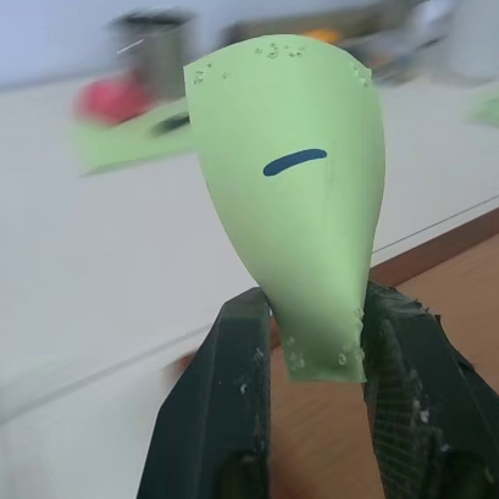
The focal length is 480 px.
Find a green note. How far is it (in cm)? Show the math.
Pixel: (286, 111)
Edge pixels: (270, 35), (334, 379)
Size in pixels = √((334 - 270)² + (379 - 35)²) = 350 px
Real size ≈ 7.2 cm
Distance from the camera = focal length × real size / size in pixels = 480 × 7.2 / 350 = 9.9 cm
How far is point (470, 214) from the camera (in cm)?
32.7
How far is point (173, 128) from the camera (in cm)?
42.7
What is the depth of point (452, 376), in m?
0.066
